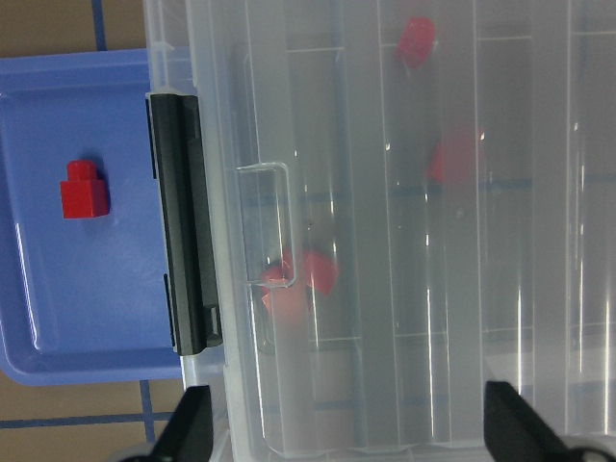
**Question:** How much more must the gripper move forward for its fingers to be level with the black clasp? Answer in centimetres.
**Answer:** Approximately 12.9 cm

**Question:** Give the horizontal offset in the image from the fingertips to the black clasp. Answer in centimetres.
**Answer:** Left 9.4 cm

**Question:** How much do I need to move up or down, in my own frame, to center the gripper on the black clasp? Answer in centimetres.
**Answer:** Up 5.0 cm

